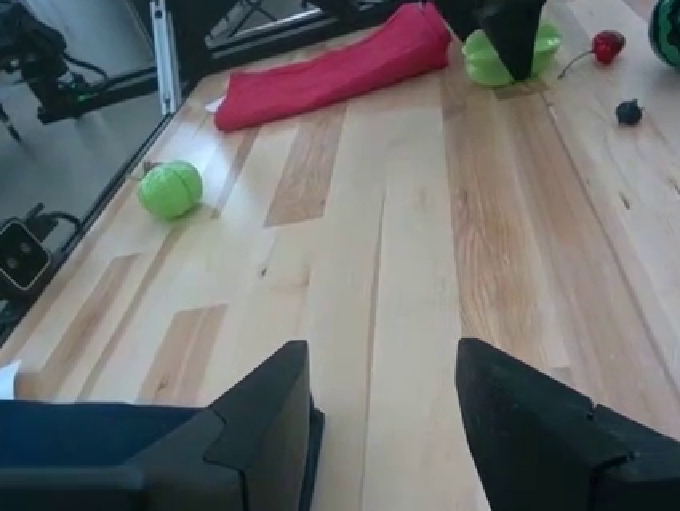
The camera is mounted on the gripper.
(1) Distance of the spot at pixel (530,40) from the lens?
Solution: 38.3 centimeters.
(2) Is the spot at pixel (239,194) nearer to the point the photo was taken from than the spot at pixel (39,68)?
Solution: Yep.
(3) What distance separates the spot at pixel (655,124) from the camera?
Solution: 33.0 centimeters.
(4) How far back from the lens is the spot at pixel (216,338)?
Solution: 29.9 centimeters.
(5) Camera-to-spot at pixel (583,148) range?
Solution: 33.3 centimeters.
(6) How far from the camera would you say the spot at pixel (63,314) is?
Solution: 36.7 centimeters.
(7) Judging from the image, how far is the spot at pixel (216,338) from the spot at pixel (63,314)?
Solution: 14.4 centimeters.
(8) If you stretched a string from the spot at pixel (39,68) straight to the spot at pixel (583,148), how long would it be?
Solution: 74.7 centimeters.
